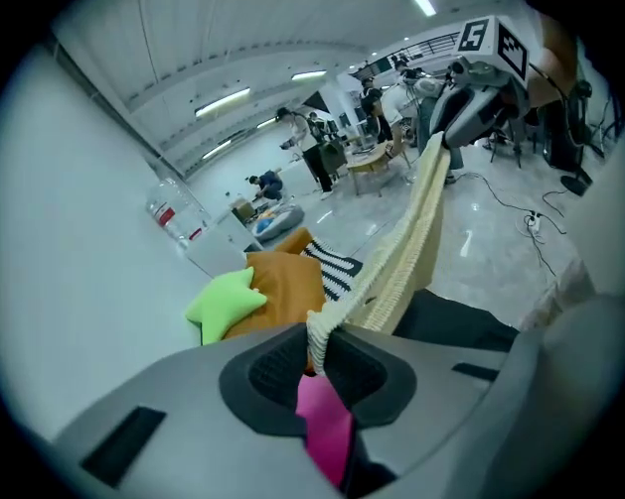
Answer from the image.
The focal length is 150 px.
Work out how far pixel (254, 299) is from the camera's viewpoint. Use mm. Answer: 457 mm.
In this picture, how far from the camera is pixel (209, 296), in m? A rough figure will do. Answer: 0.46 m.
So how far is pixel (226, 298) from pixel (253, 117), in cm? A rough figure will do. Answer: 530 cm.
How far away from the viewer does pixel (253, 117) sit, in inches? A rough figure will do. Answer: 136 in.
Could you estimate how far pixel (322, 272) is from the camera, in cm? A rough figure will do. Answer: 76 cm.
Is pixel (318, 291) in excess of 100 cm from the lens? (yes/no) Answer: No.
